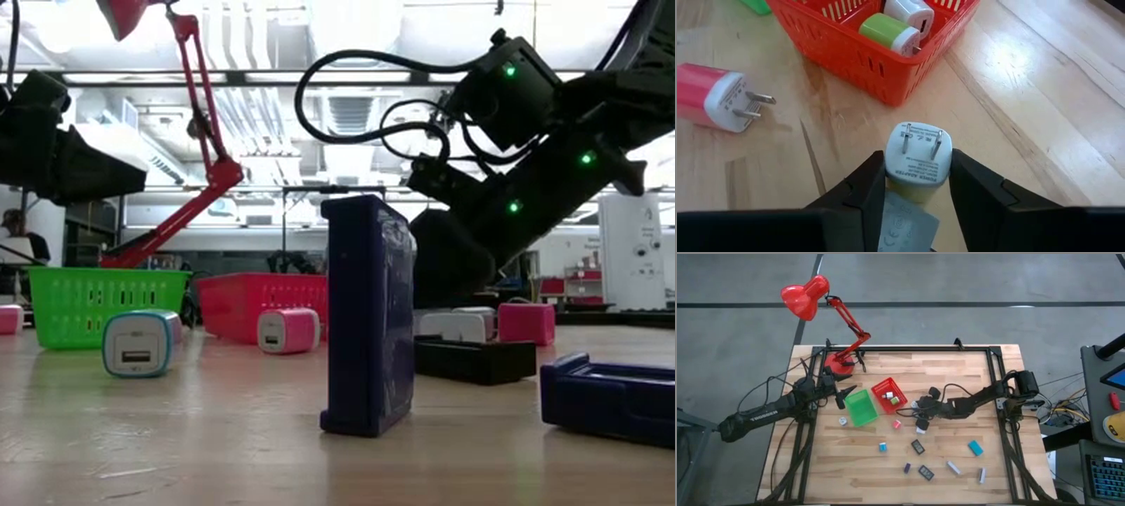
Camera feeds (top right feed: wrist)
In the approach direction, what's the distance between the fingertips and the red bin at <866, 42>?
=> About 2.3 cm.
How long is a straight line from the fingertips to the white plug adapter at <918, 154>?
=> About 1.0 cm.
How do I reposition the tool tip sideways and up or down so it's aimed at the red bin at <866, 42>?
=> 2.8 cm to the left, then 5.5 cm up.
